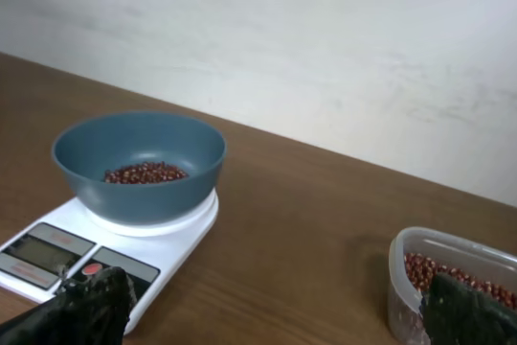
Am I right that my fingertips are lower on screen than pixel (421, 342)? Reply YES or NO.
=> NO.
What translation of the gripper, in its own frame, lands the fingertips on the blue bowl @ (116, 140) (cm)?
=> In gripper coordinates, the offset from the fingertips to the blue bowl @ (116, 140) is 20.3 centimeters to the left, 5.1 centimeters down and 28.6 centimeters forward.
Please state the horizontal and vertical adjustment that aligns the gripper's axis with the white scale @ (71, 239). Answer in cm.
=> It's 20.7 centimeters to the left and 11.5 centimeters down.
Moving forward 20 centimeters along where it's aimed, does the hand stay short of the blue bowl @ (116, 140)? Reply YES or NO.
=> YES
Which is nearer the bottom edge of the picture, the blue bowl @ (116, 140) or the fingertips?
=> The fingertips are closer to the bottom edge than the blue bowl @ (116, 140).
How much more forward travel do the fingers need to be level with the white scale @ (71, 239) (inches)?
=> 6.9 inches from the fingertips.
